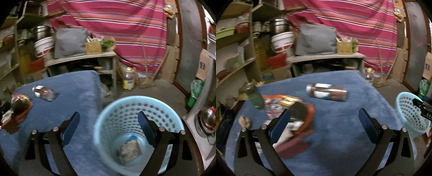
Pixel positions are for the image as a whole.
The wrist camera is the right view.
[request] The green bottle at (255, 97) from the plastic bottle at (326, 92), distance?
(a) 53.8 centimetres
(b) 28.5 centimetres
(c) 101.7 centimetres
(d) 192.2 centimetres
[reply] (b)
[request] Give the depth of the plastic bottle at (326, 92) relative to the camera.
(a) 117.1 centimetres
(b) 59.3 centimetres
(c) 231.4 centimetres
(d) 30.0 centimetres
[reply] (d)
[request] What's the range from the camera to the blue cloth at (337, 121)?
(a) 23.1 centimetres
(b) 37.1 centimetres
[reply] (a)
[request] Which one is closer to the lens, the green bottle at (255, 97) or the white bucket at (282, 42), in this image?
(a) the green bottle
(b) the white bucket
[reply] (a)
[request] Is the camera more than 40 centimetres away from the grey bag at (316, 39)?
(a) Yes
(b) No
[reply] (a)
